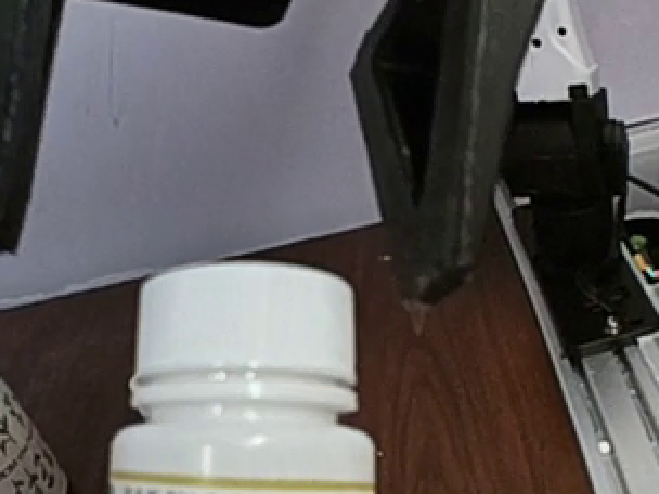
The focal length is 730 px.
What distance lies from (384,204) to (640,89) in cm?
65.6

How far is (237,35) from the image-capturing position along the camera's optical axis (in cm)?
66.6

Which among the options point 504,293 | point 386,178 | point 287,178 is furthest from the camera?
point 287,178

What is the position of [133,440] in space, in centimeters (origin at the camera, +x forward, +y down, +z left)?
(7.9, 2.2, 2.2)

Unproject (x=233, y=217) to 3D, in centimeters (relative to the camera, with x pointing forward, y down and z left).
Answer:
(76.6, -3.1, 10.2)

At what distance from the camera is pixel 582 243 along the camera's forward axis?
0.50 m

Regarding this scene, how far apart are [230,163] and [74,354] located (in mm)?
248

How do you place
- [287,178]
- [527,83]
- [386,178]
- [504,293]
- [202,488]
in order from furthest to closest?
[287,178], [504,293], [527,83], [386,178], [202,488]

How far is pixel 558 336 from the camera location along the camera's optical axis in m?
0.49

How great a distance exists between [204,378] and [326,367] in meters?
0.01

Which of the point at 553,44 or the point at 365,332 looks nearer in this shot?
the point at 553,44

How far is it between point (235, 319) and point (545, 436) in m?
0.38

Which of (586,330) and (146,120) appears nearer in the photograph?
(586,330)

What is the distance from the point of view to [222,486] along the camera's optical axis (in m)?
0.07

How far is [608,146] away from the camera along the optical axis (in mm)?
452

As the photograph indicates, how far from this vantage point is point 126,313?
68.1cm

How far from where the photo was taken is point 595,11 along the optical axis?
65.3cm

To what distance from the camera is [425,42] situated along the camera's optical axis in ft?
0.46

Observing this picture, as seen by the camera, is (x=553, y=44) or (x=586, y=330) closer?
(x=553, y=44)

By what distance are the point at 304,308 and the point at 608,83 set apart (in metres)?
0.69

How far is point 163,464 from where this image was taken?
0.07 meters

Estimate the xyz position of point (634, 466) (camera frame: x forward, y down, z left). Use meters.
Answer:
(0.378, 0.122, -0.174)

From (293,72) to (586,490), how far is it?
46.9 cm
